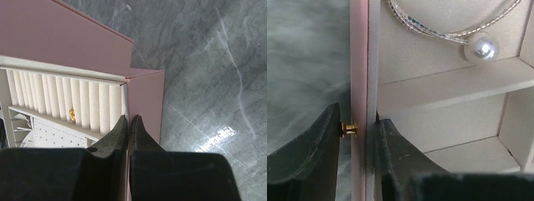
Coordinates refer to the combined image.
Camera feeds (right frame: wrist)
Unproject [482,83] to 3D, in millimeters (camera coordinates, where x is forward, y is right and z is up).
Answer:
(149, 38, 8)

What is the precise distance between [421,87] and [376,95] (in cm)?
3.1

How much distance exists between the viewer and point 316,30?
13.3cm

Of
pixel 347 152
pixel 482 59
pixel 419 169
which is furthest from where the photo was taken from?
pixel 347 152

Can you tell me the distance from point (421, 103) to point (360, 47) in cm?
4.0

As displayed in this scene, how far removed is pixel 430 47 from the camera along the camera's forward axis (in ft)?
0.491

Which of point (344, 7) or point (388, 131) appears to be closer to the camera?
point (388, 131)

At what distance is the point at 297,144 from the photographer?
0.308 ft

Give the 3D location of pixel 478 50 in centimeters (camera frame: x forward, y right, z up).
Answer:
(15.0, 3.8, 2.4)

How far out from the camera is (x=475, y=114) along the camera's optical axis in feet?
0.595

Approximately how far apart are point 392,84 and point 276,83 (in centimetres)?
5.6

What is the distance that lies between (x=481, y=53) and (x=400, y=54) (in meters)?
0.039

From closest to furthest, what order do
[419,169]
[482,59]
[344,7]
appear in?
[419,169], [344,7], [482,59]

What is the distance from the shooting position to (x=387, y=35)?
0.140 m

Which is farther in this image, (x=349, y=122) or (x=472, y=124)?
(x=472, y=124)

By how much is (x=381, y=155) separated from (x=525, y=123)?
0.345 feet

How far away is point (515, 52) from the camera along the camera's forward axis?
16.6 centimetres

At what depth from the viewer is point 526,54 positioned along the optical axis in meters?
0.160

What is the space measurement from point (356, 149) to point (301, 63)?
4.9cm

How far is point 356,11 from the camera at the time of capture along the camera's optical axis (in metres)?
0.111

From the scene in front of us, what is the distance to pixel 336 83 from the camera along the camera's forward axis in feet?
0.489

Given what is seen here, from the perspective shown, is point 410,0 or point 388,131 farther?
point 410,0

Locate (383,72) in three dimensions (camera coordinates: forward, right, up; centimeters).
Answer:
(14.8, -0.8, 1.4)
